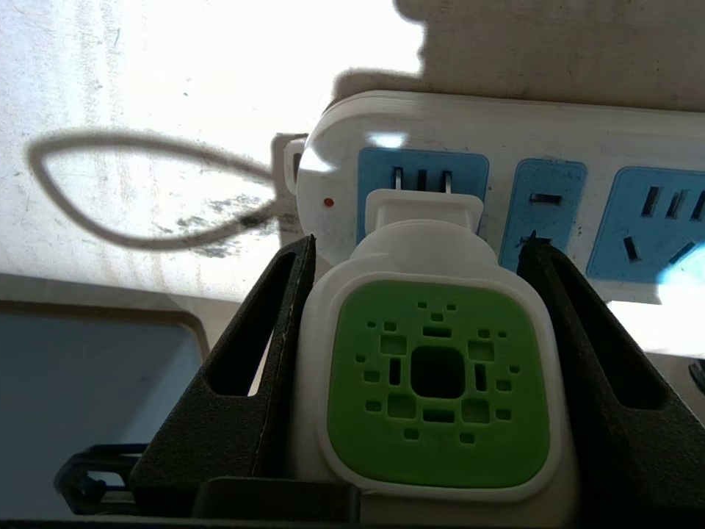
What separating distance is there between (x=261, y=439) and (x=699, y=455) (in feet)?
0.213

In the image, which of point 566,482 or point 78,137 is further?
point 78,137

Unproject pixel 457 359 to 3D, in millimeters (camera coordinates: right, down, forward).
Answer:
(18, 16, 81)

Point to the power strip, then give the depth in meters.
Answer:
[642, 146], 0.126 meters

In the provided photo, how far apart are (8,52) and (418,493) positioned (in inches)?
7.35

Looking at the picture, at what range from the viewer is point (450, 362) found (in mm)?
82

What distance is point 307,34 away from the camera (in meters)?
0.141

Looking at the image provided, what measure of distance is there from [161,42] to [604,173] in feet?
0.454

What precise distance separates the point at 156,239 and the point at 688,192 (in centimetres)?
18.7

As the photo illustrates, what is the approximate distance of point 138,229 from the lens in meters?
0.196

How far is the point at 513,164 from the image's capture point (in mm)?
132

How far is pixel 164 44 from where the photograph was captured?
152 millimetres

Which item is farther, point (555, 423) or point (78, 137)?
point (78, 137)

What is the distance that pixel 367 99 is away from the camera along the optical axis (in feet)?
0.457

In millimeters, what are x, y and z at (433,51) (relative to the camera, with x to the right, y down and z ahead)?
(23, -61, 137)

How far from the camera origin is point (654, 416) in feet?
0.238

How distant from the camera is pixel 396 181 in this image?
13.5cm
